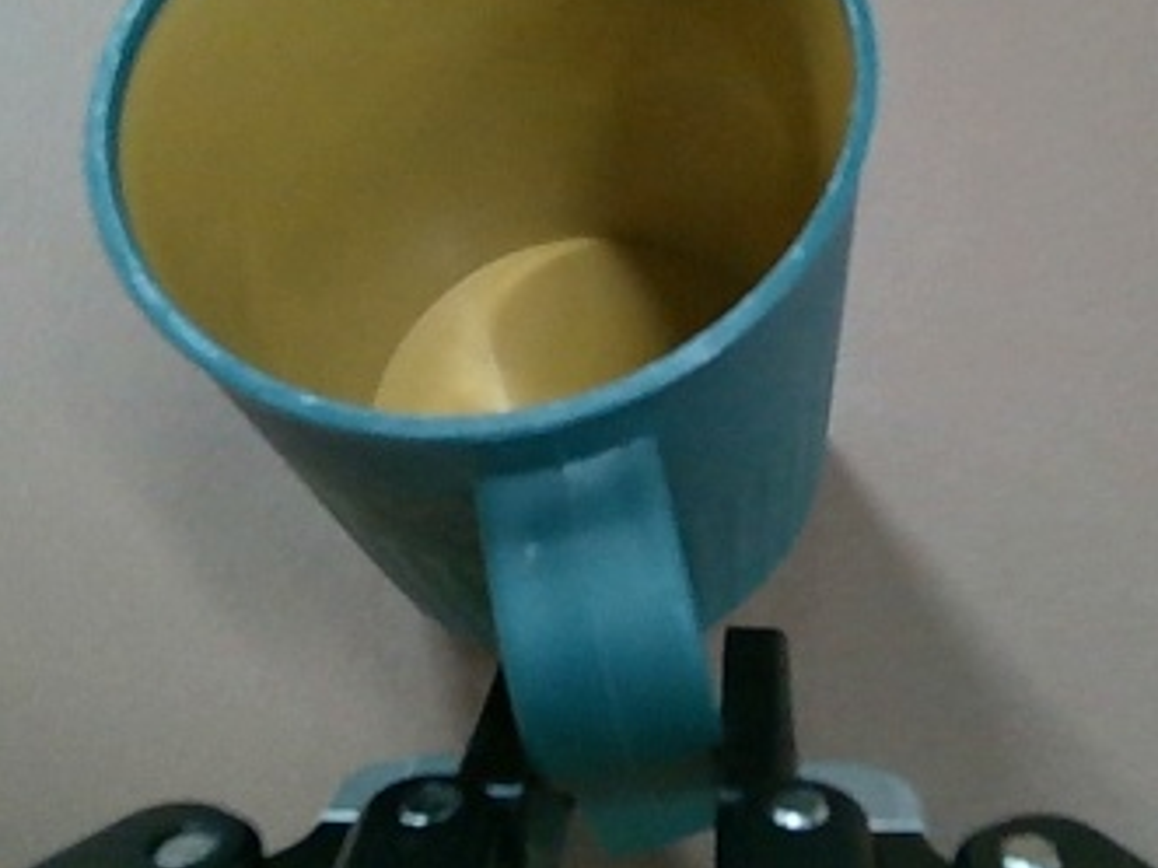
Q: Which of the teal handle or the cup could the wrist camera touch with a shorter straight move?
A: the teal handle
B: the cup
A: A
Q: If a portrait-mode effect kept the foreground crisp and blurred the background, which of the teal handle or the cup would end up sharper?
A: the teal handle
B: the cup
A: A
